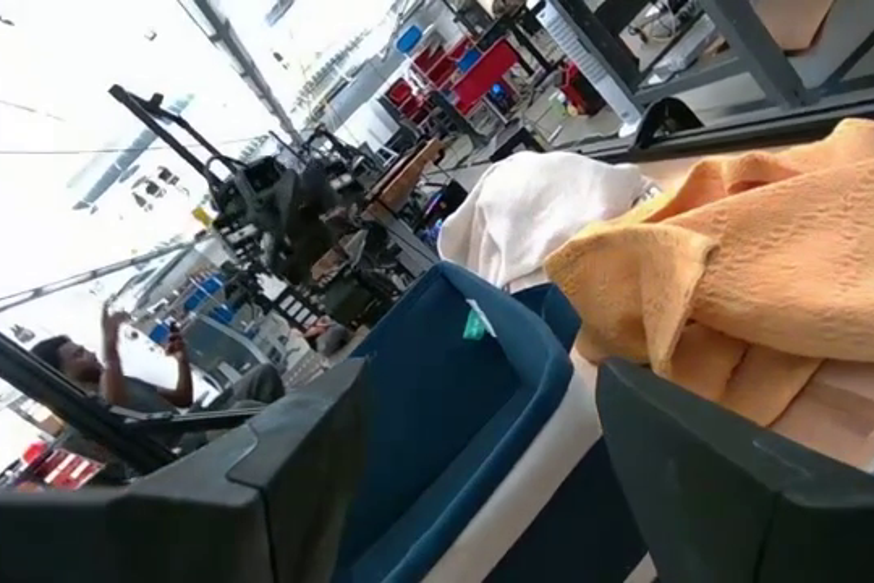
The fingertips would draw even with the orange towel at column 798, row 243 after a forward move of 0.163 meters.
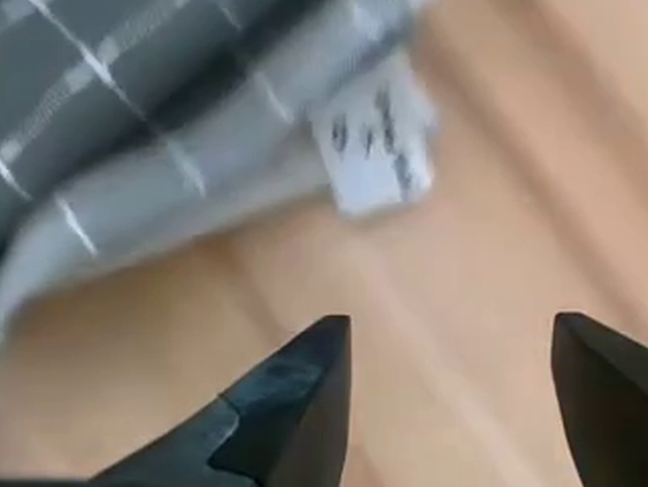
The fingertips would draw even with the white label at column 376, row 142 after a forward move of 0.170 meters.
